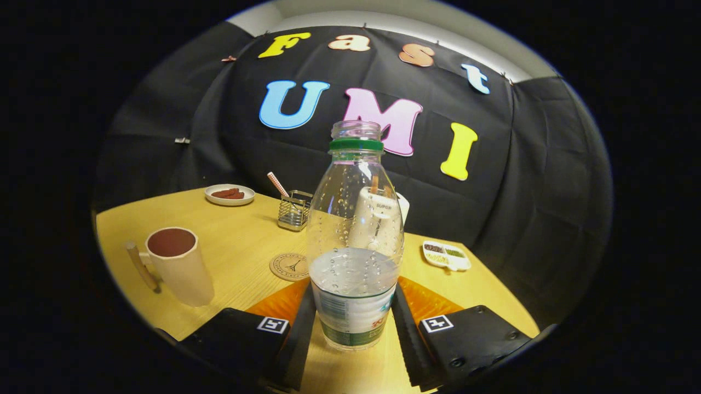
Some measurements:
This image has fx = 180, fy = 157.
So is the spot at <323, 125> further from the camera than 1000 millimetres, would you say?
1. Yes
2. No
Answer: 2
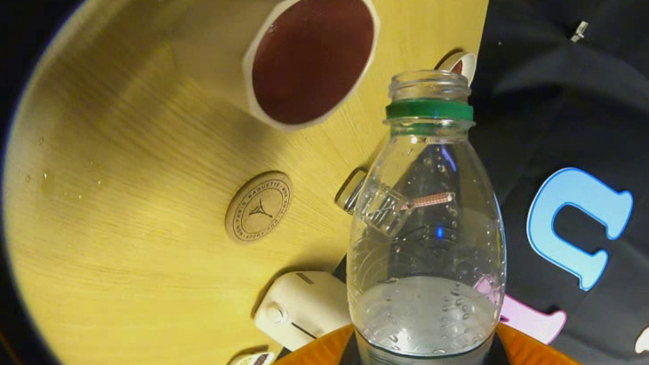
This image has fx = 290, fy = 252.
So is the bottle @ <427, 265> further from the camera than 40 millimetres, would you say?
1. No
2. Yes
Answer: 2
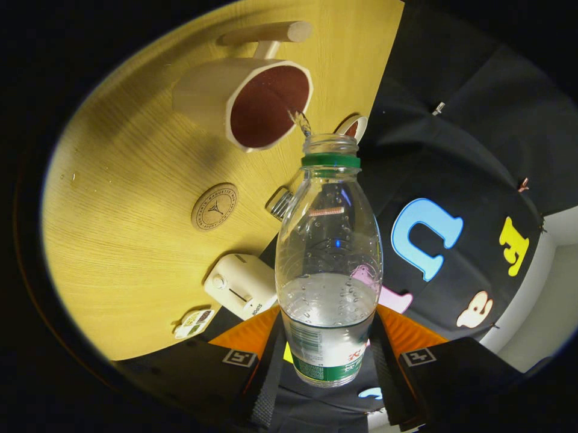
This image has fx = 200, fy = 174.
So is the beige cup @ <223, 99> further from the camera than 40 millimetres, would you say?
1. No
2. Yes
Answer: 2
